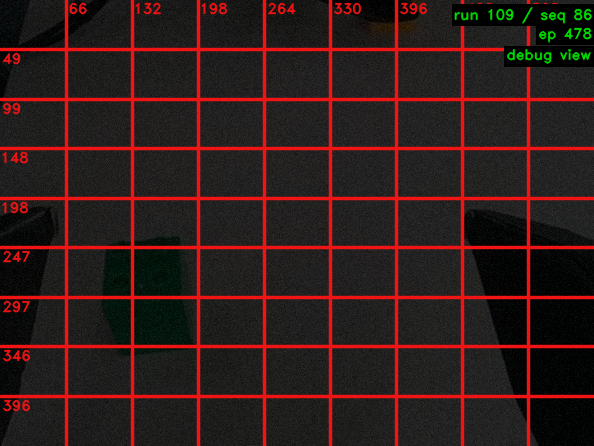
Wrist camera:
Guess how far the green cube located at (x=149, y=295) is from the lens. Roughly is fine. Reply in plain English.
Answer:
22 cm or so.
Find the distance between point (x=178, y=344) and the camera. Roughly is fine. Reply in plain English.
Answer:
It's 24 cm away.
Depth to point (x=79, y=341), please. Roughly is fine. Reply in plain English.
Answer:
It's 25 cm away.
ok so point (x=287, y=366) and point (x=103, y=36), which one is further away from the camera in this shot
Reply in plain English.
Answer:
Probably point (x=103, y=36).
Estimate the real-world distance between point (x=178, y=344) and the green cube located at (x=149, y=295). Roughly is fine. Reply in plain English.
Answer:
Somewhere around 3 cm.
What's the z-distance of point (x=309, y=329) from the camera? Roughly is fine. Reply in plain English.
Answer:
That's 25 cm.
